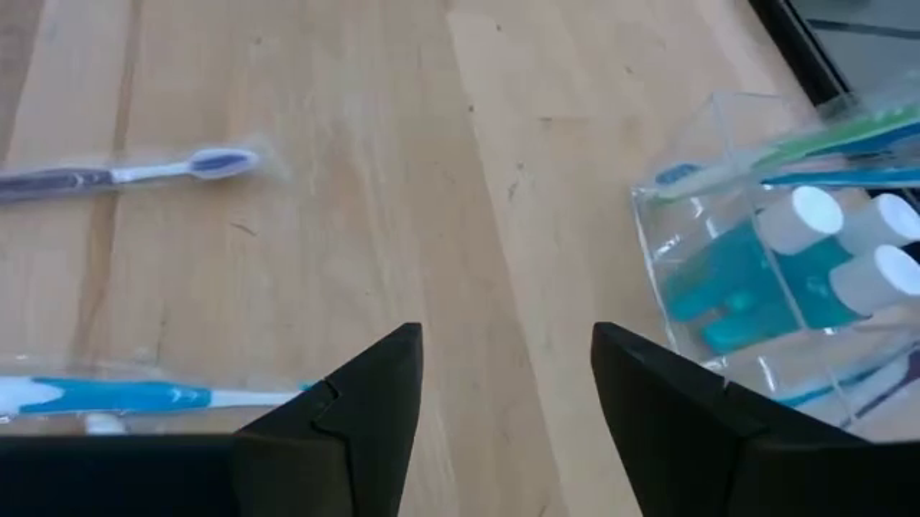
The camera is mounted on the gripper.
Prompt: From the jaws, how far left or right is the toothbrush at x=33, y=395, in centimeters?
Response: Left: 17.8 centimeters.

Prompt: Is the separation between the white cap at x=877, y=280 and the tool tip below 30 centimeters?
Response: Yes.

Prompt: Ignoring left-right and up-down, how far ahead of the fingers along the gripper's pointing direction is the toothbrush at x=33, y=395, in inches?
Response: Approximately 2.1 inches.

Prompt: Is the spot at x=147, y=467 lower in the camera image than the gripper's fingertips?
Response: Yes.

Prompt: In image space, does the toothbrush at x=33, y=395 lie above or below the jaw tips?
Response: Below.

